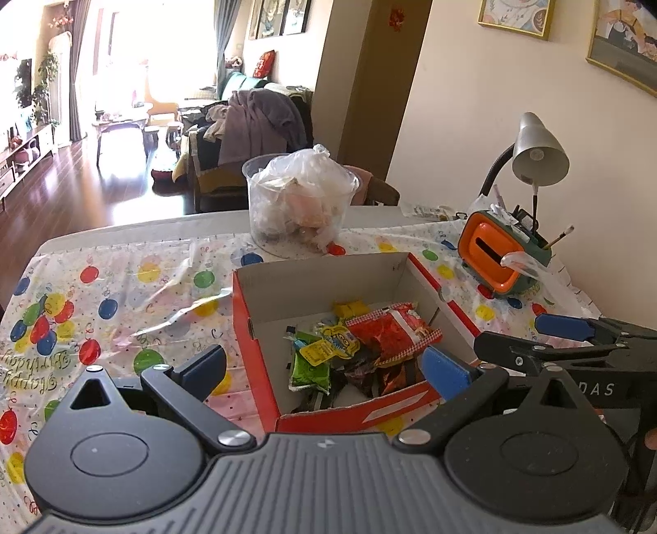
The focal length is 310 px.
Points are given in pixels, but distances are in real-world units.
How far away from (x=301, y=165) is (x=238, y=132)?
1.481m

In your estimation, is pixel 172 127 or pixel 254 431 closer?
pixel 254 431

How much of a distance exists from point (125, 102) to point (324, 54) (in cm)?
310.1

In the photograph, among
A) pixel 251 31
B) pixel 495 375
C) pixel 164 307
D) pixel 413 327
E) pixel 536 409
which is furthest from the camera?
pixel 251 31

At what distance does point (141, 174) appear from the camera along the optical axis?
2.544 m

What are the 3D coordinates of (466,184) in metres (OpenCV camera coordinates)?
(0.515, -0.329, 1.013)

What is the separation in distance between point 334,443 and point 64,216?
285.1cm

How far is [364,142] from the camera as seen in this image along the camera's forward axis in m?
2.367

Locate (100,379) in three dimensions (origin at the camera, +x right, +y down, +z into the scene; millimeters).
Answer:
(-71, 33, 74)

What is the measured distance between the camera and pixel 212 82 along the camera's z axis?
3.698m

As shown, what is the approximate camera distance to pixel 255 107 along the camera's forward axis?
1.763 m

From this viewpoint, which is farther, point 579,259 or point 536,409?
point 579,259

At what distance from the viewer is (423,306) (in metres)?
0.466

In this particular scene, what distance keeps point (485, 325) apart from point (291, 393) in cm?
39.0

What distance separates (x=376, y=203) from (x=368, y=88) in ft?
5.240

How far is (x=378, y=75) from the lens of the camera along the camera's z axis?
201.3 cm

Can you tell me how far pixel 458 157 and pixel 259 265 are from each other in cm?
95.4

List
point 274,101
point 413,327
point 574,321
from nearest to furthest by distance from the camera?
point 574,321, point 413,327, point 274,101

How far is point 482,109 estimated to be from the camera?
0.873 metres

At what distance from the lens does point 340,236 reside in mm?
699

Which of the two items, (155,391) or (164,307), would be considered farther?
(164,307)

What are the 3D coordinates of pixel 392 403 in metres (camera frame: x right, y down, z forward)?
(0.071, 0.139, 0.305)

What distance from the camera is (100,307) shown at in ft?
1.330
